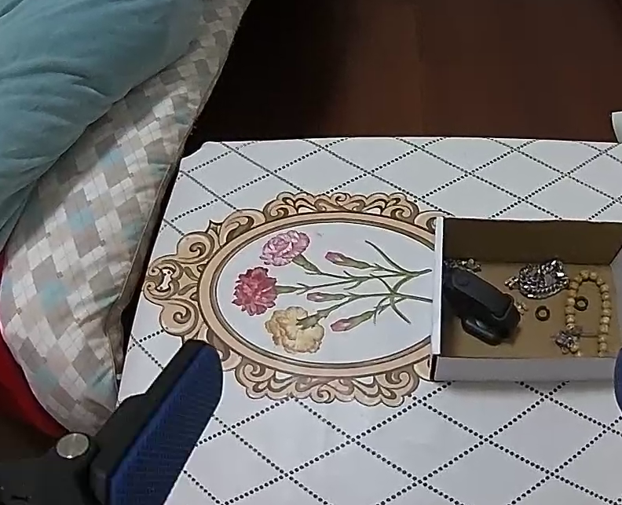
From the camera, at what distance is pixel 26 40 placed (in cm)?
46.0

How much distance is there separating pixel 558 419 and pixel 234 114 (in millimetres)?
1092

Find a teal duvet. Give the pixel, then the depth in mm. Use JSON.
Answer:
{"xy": [42, 22], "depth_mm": 470}

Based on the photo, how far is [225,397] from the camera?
41.0 cm

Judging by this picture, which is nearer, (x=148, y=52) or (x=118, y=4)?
(x=118, y=4)

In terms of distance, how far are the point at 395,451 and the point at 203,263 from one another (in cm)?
25.6

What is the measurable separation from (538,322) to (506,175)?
0.17m

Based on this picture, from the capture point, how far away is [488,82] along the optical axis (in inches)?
45.23

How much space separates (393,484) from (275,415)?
112mm

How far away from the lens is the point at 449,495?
1.099 feet

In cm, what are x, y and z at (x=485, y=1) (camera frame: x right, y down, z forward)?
(54.4, -82.1, 134.4)

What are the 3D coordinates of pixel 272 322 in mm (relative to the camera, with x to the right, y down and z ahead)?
(-36, 64, 438)

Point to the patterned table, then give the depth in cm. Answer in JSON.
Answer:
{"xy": [381, 478], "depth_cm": 35.3}

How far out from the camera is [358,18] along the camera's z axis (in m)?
1.37

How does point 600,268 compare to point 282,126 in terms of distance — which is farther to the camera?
point 282,126

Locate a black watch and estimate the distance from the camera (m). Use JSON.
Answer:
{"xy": [477, 305], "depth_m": 0.362}

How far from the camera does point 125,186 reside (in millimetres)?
533

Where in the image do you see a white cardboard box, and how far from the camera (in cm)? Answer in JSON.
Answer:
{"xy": [538, 367], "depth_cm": 32.4}

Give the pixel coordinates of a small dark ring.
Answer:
(543, 314)

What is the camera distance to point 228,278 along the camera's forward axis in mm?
469

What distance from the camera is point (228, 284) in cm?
46.5

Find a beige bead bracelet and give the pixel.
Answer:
[591, 314]
